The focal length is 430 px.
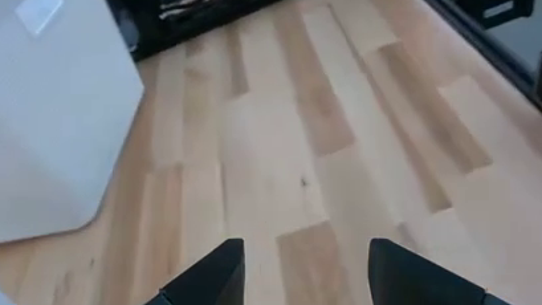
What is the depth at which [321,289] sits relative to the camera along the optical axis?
1.009 feet

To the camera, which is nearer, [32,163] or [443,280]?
[443,280]

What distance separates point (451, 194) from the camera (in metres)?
0.329

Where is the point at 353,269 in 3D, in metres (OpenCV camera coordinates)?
(0.060, 0.087, 0.311)

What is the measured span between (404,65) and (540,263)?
10.08 inches

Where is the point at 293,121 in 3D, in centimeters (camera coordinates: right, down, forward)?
(2.4, -3.2, 45.8)

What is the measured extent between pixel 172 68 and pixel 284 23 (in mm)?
177

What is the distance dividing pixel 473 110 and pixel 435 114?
32 millimetres

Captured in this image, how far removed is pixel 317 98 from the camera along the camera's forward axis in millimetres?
472

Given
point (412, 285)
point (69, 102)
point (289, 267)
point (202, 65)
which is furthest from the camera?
point (202, 65)

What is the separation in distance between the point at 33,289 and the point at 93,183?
0.404ft

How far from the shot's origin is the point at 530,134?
34.4 centimetres

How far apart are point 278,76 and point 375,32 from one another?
126mm

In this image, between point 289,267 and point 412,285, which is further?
point 289,267

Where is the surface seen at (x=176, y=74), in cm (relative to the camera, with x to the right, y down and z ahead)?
(-13.7, -11.1, 63.2)

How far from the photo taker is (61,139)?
42.9cm

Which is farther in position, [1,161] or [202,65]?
[202,65]

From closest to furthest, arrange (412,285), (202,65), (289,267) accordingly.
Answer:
(412,285), (289,267), (202,65)

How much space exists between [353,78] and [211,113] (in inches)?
6.76

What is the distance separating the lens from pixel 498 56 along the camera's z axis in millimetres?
424

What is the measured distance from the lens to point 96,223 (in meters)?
0.448

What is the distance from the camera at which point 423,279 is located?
0.081 m

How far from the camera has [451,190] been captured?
331 mm
